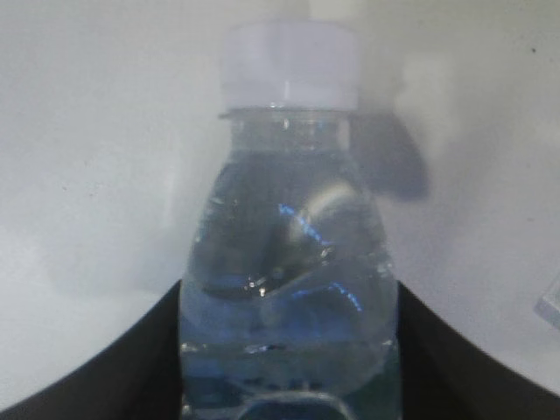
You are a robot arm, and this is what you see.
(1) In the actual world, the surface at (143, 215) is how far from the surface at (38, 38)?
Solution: about 5.8 centimetres
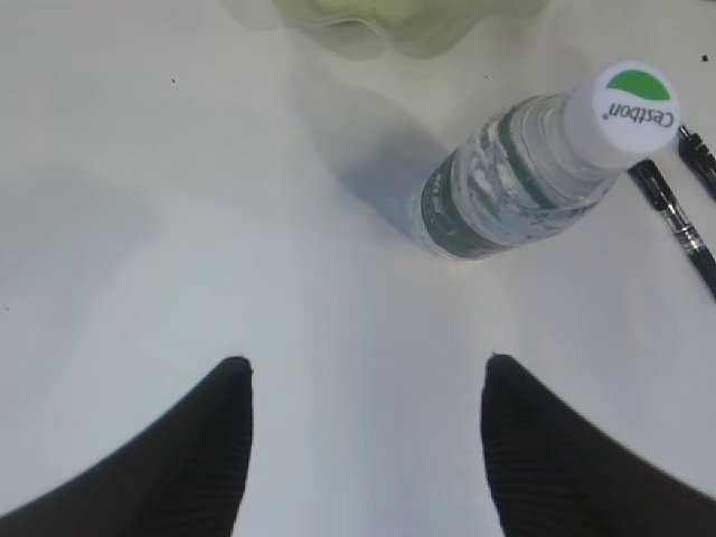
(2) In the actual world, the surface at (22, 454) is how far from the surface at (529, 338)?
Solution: about 28.2 centimetres
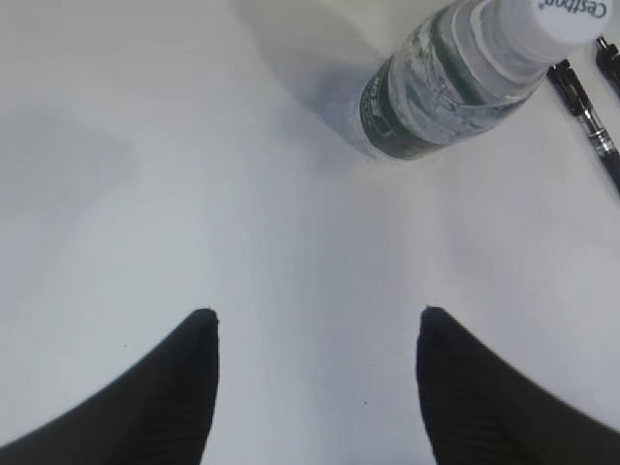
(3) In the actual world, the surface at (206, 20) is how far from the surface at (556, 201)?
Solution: about 26.5 centimetres
